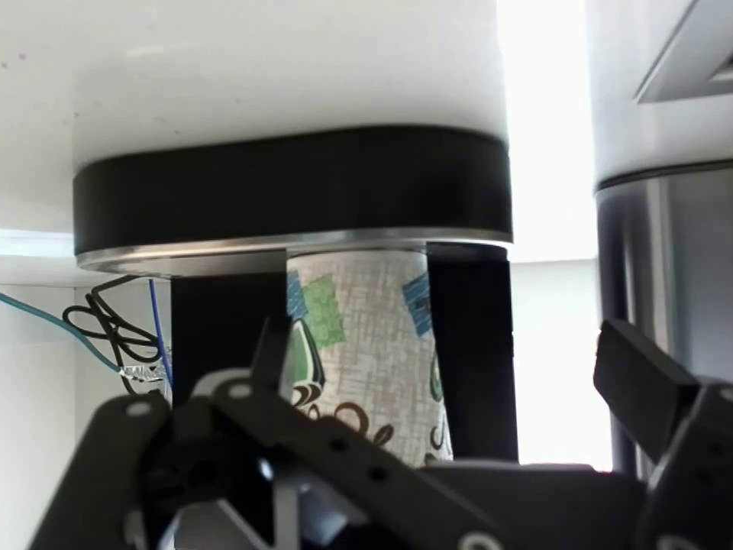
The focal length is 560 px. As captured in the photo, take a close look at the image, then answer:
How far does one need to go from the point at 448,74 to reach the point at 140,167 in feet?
0.411

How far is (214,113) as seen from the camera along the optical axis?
6.87 inches

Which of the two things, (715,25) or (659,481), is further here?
(715,25)

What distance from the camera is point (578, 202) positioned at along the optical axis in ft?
1.264

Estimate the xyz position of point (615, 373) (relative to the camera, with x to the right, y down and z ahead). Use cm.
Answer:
(6.5, 2.6, 15.1)

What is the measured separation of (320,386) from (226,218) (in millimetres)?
73

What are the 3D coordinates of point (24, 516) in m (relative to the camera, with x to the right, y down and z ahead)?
(-0.599, 0.424, 0.952)

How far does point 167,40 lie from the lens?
126 mm

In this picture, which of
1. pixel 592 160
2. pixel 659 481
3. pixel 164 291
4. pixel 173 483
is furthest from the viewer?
pixel 164 291

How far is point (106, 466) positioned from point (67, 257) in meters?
0.526

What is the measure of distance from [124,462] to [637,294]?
0.268m

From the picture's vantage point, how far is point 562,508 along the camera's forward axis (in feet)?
0.287

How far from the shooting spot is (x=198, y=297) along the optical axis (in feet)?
1.088

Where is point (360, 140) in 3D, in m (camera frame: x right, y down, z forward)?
(-0.002, -0.047, 0.197)

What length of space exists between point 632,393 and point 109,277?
78.5cm

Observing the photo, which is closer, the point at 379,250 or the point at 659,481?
the point at 659,481

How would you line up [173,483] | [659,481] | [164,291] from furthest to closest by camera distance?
[164,291] → [173,483] → [659,481]

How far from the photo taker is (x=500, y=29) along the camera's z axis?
0.130 metres

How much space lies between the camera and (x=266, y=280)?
1.062 feet

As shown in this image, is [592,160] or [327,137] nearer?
[327,137]

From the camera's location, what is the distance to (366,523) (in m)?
0.077

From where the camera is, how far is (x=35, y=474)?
0.975 metres

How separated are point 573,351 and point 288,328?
0.838 meters
